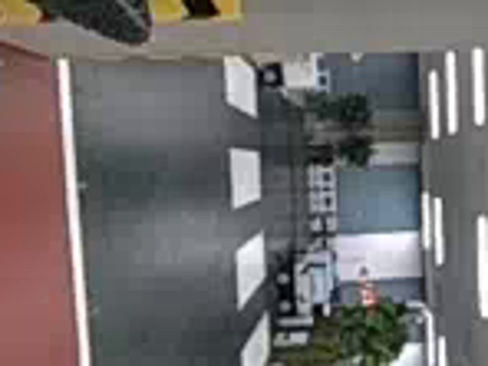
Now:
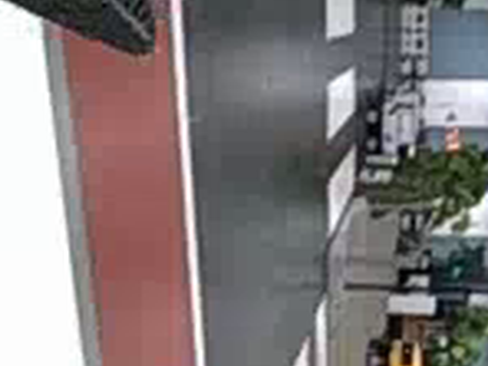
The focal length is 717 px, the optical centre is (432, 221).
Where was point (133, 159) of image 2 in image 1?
[24, 357]
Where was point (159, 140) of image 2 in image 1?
[54, 332]
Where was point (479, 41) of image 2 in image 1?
[387, 194]
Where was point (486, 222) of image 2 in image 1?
out of view
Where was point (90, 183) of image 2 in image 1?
out of view
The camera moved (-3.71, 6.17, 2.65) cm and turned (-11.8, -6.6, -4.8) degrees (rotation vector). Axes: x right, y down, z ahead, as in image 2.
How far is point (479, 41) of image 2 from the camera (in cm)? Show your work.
Match in image 1: (387, 194)
Lens distortion: small
With the camera's turn undone = (387, 194) rotated by (11.8, 6.6, 4.8) degrees = (479, 43)
Parallax in y = 43 − 41 = 2 px, too small to triangulate
Estimated depth ≈ 1310.7 cm
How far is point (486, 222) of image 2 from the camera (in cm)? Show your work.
Match in image 1: out of view, so can't triangulate
Estimated depth ≈ 1323.8 cm
